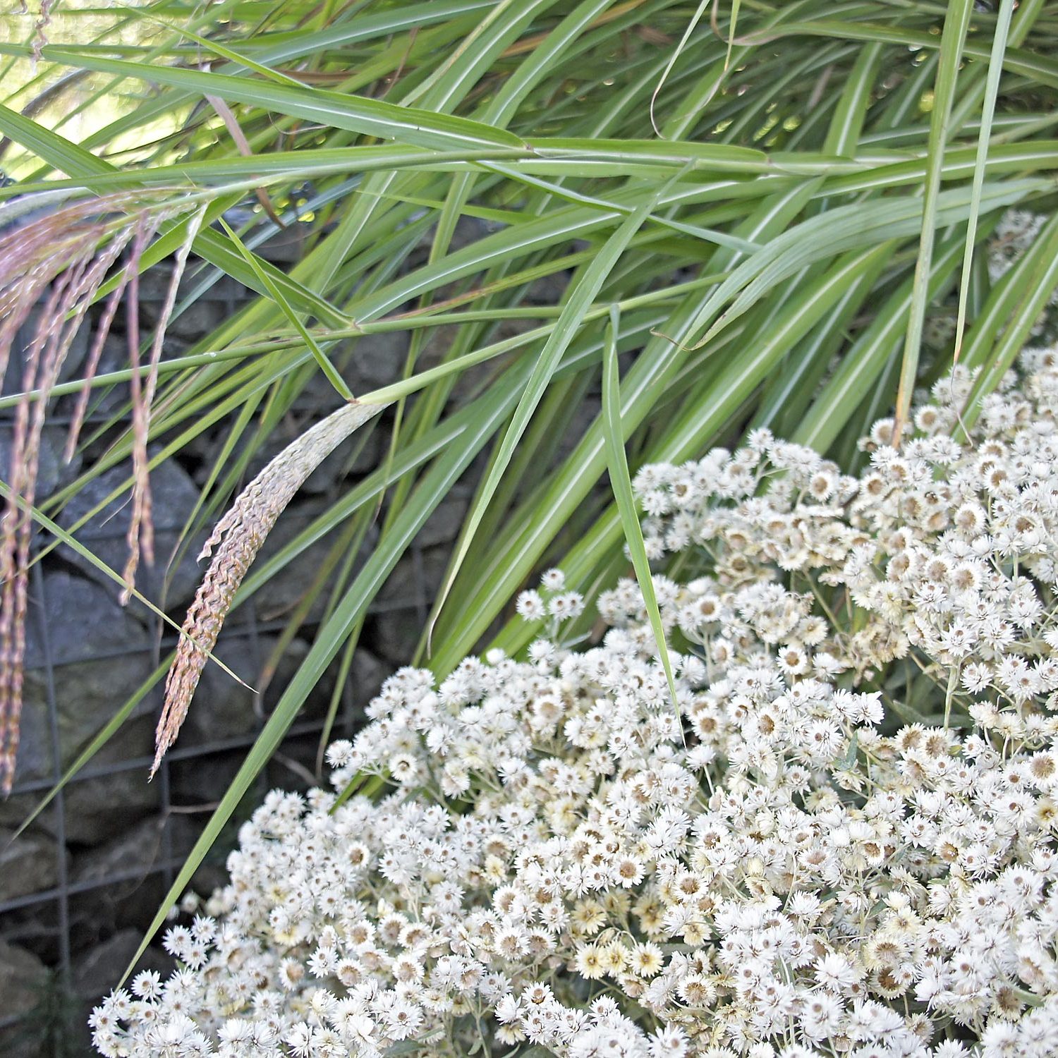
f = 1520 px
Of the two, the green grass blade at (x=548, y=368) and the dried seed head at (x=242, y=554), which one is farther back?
green grass blade
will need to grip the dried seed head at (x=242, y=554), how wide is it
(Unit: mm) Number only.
26
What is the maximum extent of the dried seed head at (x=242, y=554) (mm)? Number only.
221
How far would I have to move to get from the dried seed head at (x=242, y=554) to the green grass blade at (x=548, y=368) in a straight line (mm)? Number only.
241
